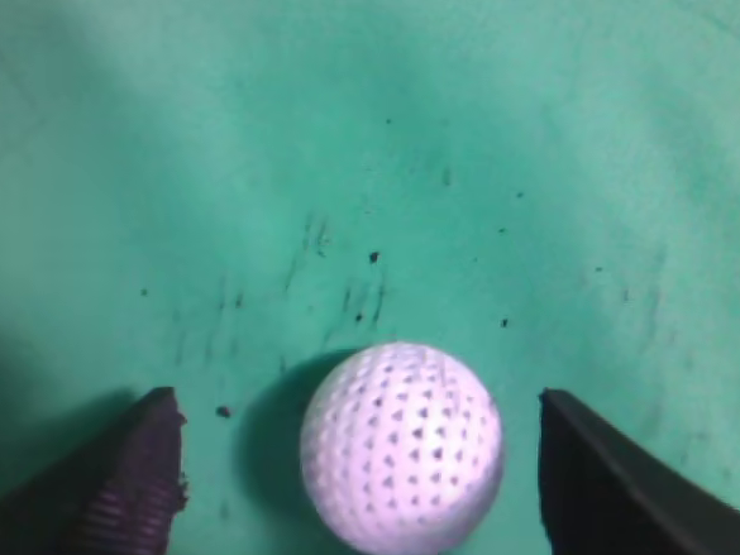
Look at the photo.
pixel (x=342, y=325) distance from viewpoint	15.0 centimetres
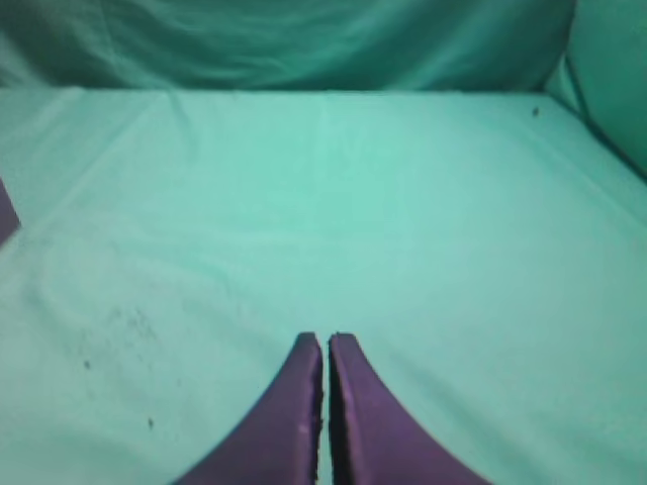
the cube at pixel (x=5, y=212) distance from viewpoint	38.0 centimetres
